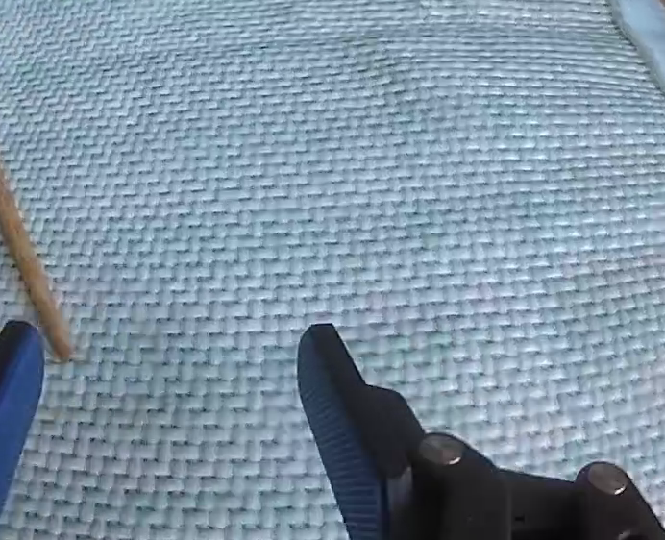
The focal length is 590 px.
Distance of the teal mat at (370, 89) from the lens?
Its depth is about 22.1 centimetres.

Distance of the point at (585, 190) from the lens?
Its depth is about 20.5 centimetres.

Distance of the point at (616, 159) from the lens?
Its depth is about 21.3 centimetres.

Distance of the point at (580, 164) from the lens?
Its depth is about 21.0 centimetres.

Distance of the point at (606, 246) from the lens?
Its depth is about 19.4 centimetres.

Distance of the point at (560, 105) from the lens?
Its depth is about 22.4 centimetres.

